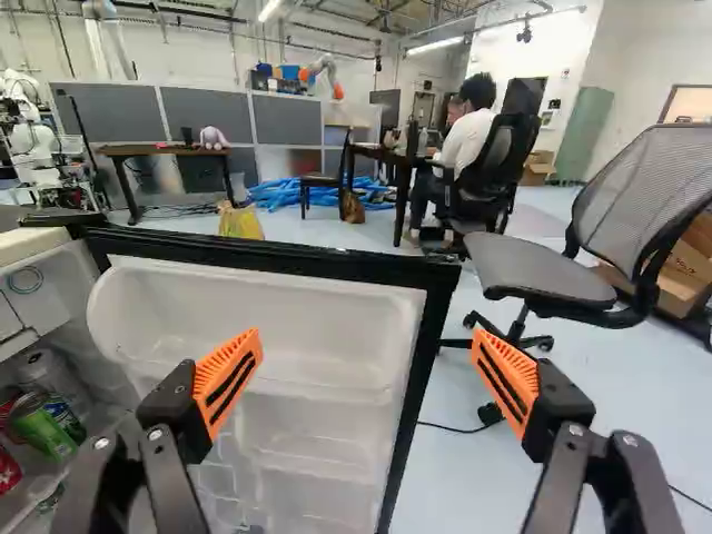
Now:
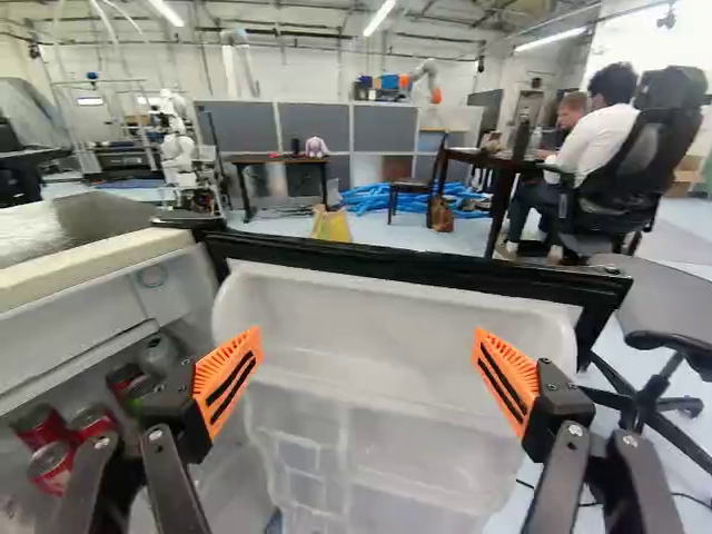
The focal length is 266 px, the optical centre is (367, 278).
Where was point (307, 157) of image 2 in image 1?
[203, 149]
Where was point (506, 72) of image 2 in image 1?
[402, 73]
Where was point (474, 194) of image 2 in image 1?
[382, 187]
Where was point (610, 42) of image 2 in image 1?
[483, 52]
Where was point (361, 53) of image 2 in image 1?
[256, 40]
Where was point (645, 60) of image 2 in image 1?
[512, 69]
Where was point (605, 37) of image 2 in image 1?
[479, 47]
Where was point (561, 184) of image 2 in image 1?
[444, 177]
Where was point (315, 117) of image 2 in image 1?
[208, 105]
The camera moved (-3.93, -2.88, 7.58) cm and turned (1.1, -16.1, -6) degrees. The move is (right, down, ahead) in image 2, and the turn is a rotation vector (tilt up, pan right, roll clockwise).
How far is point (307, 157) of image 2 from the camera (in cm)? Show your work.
In image 1: (203, 149)
Lens distortion: small
Corrected for the turn = (203, 149) rotated by (-1.1, 16.1, 6) degrees = (306, 158)
Disparity in x = 306 − 307 = -1 px, too small to triangulate
Depth ≈ 290.4 cm
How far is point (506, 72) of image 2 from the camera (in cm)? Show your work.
In image 1: (402, 73)
Lens distortion: small
Corrected for the turn = (402, 73) rotated by (-1.1, 16.1, 6) degrees = (506, 72)
Disparity in x = 506 − 506 = 0 px, too small to triangulate
Depth ≈ 643.7 cm
